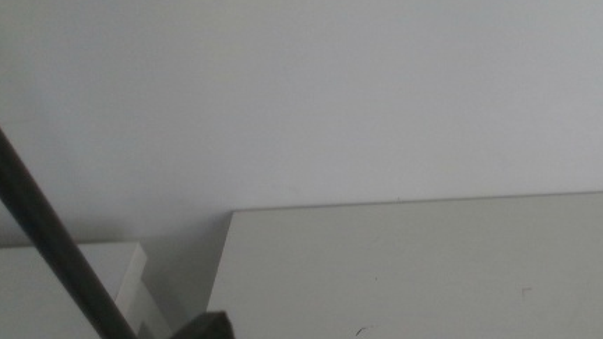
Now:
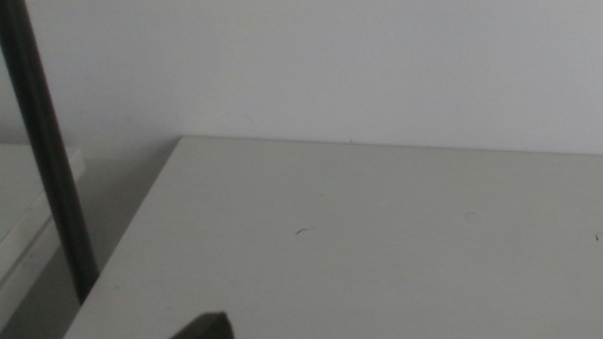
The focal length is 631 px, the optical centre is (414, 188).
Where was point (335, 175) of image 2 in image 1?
[389, 245]
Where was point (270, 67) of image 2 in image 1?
[310, 144]
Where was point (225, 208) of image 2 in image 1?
[287, 304]
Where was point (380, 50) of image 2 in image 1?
[421, 118]
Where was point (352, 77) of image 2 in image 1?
[395, 144]
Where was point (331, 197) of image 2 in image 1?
[388, 277]
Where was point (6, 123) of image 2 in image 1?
[65, 217]
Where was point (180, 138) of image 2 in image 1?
[233, 213]
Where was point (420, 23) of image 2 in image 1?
[461, 88]
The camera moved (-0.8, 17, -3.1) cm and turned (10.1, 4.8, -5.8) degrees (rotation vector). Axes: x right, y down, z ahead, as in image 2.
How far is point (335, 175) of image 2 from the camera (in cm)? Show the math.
Match in image 1: (389, 245)
Lens distortion: small
Corrected for the turn = (389, 245) rotated by (-10.1, -4.8, 5.8) degrees = (322, 355)
Parallax in y = 355 - 175 = 180 px
Pixels from centre = 355 - 188 = 167 px
Depth = (focal length * move down - pixels from centre * move ahead) / parallax = (631 * 17 - 167 * (-3.1)) / 180 = (10727 - (-517.7)) / 180 = 11244.7 / 180 = 62.5 cm
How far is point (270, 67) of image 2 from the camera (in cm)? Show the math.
Match in image 1: (310, 144)
Lens distortion: small
Corrected for the turn = (310, 144) rotated by (-10.1, -4.8, 5.8) degrees = (254, 242)
Parallax in y = 242 - 67 = 175 px
Pixels from centre = 242 - 188 = 54 px
Depth = (focal length * move down - pixels from centre * move ahead) / parallax = (631 * 17 - 54 * (-3.1)) / 175 = (10727 - (-167.4)) / 175 = 10894.4 / 175 = 62.3 cm
